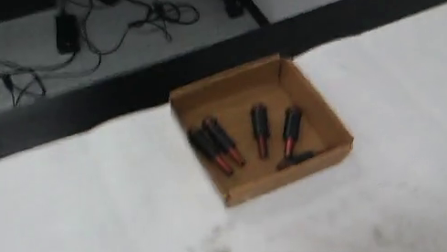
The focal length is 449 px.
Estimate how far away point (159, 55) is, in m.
1.754
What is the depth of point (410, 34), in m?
0.669
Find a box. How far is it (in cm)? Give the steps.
Position in the image: (286, 177)
Endpoints: (195, 152), (323, 98)
Apparent size = √((323 - 195)² + (152 - 98)²) = 139 px
True size ≈ 16.9 cm
Depth = focal length × true size / apparent size = 449 × 16.9 / 139 = 54.6 cm
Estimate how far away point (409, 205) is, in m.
0.509
